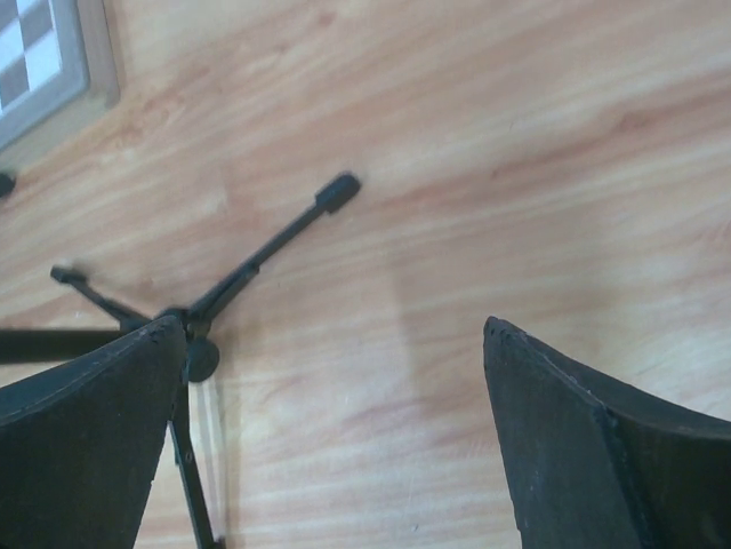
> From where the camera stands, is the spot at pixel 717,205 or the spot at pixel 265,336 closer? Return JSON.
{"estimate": "spot at pixel 717,205"}
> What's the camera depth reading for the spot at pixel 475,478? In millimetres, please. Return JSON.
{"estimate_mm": 205}
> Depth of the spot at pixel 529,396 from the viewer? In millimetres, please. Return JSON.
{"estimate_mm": 108}
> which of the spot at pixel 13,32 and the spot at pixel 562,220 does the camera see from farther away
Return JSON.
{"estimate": "spot at pixel 13,32"}
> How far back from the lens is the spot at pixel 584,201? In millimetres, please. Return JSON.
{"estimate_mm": 200}
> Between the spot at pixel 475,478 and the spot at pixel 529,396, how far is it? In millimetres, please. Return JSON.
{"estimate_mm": 114}
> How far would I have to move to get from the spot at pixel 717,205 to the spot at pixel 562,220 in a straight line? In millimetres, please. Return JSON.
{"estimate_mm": 53}
